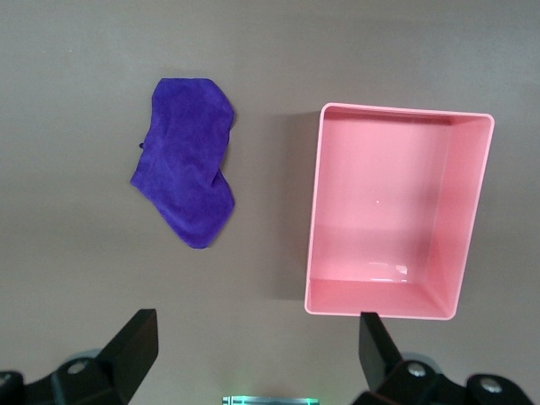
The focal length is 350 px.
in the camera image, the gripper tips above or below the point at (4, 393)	Above.
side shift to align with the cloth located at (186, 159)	0.14m to the left.
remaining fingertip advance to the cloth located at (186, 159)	0.41m.
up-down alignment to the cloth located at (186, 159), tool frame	0.07m up.
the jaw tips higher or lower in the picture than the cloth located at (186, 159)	Lower.
